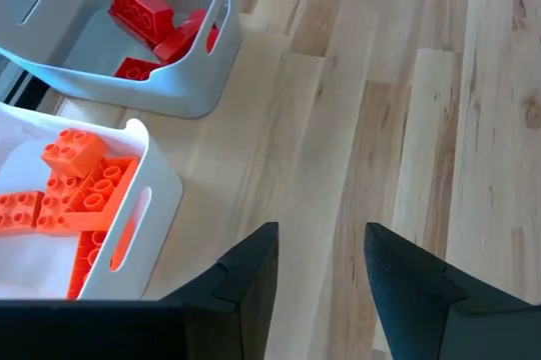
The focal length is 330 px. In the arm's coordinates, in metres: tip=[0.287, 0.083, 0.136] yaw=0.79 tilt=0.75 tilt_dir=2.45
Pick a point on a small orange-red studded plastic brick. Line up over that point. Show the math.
Small orange-red studded plastic brick: at (72, 155)
Where the gripper would land: (327, 283)
Offset right in the image ≈ -0.188 m
Offset up in the image ≈ 0.088 m
Image right, in the arm's axes = (cos(yaw), sin(yaw)) = (cos(0.79), sin(0.79)) = (0.704, 0.710)
Image up, in the arm's axes = (-sin(yaw), cos(yaw)) = (-0.710, 0.704)
Move = offset right × image right + offset up × image up = -0.188 × (0.704, 0.710) + 0.088 × (-0.710, 0.704) = (-0.195, -0.072) m
Goal = tip + move = (0.287, 0.083) + (-0.195, -0.072) = (0.092, 0.011) m
Distance to move = √((-0.195)² + (-0.072)²) = 0.208 m
Lined up before the move (within 0.02 m)? 0.208 ≥ 0.02, so no
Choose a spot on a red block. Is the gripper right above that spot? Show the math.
Red block: at (135, 69)
Where the gripper would land: (327, 283)
Offset right in the image ≈ -0.174 m
Offset up in the image ≈ 0.191 m
Image right, in the arm's axes = (cos(yaw), sin(yaw)) = (cos(0.79), sin(0.79)) = (0.704, 0.710)
Image up, in the arm's axes = (-sin(yaw), cos(yaw)) = (-0.710, 0.704)
Move = offset right × image right + offset up × image up = -0.174 × (0.704, 0.710) + 0.191 × (-0.710, 0.704) = (-0.258, 0.011) m
Goal = tip + move = (0.287, 0.083) + (-0.258, 0.011) = (0.029, 0.094) m
Distance to move = √((-0.258)² + 0.011²) = 0.258 m
Lined up (within 0.02 m)? 0.258 ≥ 0.02, so no
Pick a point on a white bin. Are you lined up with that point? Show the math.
White bin: at (59, 36)
Where the gripper would land: (327, 283)
Offset right in the image ≈ -0.263 m
Offset up in the image ≈ 0.239 m
Image right, in the arm's axes = (cos(yaw), sin(yaw)) = (cos(0.79), sin(0.79)) = (0.704, 0.710)
Image up, in the arm's axes = (-sin(yaw), cos(yaw)) = (-0.710, 0.704)
Move = offset right × image right + offset up × image up = -0.263 × (0.704, 0.710) + 0.239 × (-0.710, 0.704) = (-0.355, -0.018) m
Goal = tip + move = (0.287, 0.083) + (-0.355, -0.018) = (-0.068, 0.065) m
Distance to move = √((-0.355)² + (-0.018)²) = 0.355 m
Lined up (within 0.02 m)? 0.355 ≥ 0.02, so no
